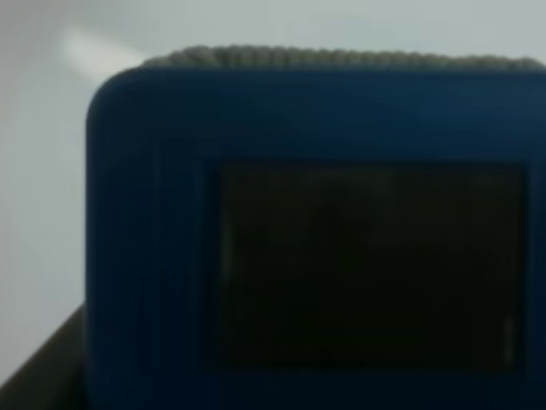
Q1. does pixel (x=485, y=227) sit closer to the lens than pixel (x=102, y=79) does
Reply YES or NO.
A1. YES

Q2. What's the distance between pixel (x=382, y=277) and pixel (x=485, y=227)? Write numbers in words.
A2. One centimetre

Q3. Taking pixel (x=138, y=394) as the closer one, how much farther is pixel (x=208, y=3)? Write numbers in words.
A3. Twenty-five centimetres

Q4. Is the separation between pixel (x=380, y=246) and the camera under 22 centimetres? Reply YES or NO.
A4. YES

